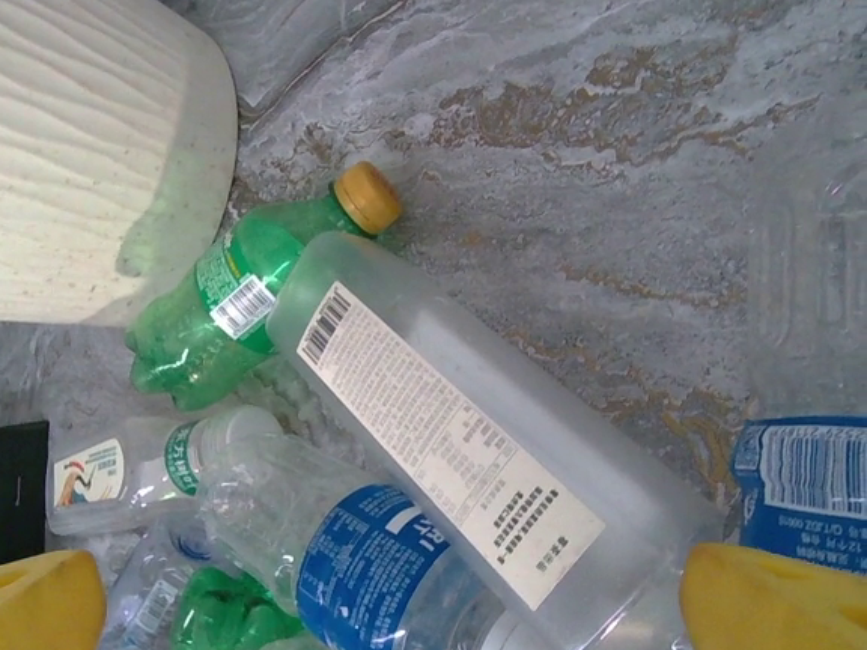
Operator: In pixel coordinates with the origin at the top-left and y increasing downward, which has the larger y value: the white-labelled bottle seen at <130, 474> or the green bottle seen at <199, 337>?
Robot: the white-labelled bottle
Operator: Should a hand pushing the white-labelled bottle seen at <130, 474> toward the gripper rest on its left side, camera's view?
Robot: yes
